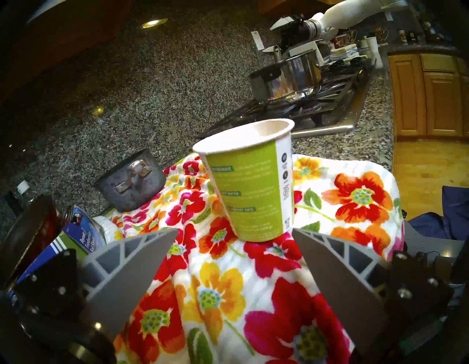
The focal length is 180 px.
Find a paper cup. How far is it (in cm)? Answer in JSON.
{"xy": [246, 159], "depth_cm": 11.9}
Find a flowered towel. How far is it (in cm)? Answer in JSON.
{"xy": [225, 298], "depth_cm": 13.6}
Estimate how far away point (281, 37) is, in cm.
52.1
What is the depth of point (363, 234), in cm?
13.1
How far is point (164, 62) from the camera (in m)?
0.596
